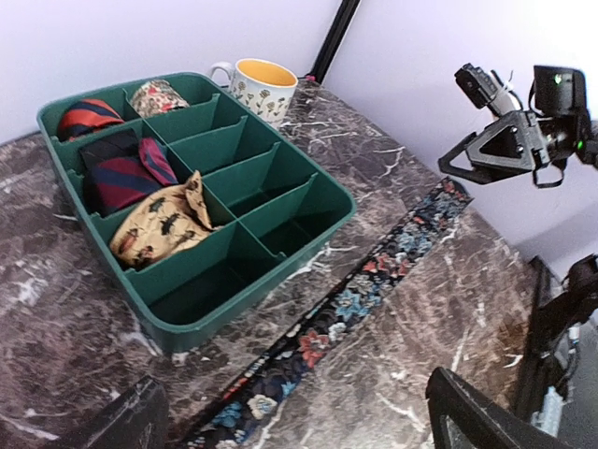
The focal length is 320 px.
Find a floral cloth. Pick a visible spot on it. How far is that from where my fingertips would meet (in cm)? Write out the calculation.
Where the fingertips would meet: pixel (298, 395), depth ≈ 9.2 cm
Floral cloth: pixel (246, 406), depth ≈ 22.8 cm
Ahead = object depth - fingertip depth = 22.8 - 9.2 = 13.6 cm
Right of the fingertips ≈ -3.8 cm
Down from the fingertips ≈ 9.1 cm
Total distance = √(ahead² + right² + down²) = √(13.6² + (-3.8)² + 9.1²) = 16.8 cm
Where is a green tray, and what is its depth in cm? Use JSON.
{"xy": [277, 206], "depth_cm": 32.6}
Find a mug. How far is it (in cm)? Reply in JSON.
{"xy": [264, 86], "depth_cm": 36.8}
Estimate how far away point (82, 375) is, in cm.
20.5
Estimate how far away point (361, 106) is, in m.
0.787
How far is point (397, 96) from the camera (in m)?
0.711
